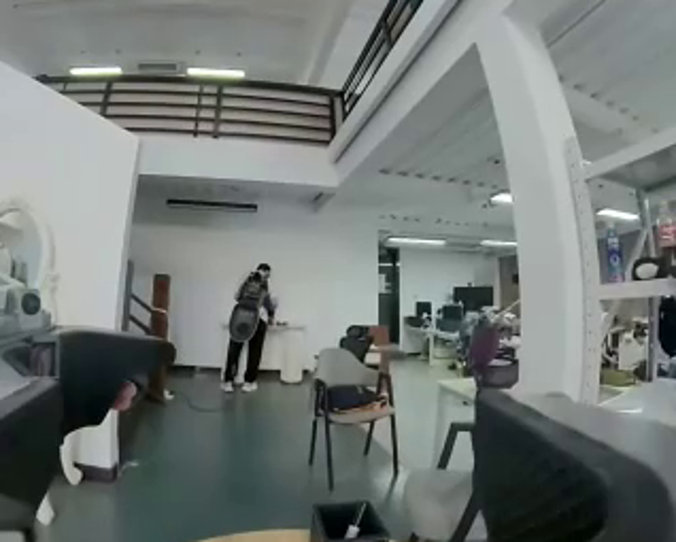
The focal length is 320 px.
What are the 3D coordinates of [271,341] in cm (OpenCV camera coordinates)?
(-85.8, 94.2, 418.7)

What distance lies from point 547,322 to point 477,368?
4.146 feet

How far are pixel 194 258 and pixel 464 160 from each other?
3480mm

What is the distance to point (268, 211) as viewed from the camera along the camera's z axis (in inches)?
172.48

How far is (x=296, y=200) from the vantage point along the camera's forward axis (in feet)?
14.884

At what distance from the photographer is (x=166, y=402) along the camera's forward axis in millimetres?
2768

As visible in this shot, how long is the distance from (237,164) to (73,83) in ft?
7.898

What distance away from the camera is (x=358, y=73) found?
3.279 m

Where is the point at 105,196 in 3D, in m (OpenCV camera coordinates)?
(-1.280, -0.401, 1.451)

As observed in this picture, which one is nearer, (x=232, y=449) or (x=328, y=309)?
(x=232, y=449)

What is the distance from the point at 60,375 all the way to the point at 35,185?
1.927 metres

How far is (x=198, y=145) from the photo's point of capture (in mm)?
3031

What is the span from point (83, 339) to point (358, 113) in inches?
110.86

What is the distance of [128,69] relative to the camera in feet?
16.320

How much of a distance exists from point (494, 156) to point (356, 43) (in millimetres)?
3879

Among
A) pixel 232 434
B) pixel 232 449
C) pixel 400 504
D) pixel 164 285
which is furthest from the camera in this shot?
pixel 164 285

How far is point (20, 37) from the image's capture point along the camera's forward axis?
3327mm

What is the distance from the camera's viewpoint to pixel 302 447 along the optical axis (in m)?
2.292

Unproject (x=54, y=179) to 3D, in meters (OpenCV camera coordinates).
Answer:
(-1.583, -0.497, 1.320)

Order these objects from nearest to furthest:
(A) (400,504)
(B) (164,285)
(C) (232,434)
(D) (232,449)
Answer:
(A) (400,504)
(D) (232,449)
(C) (232,434)
(B) (164,285)

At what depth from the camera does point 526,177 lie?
122.3cm

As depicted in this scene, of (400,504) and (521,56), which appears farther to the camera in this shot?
(400,504)

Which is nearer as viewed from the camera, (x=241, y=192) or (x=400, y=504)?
(x=400, y=504)
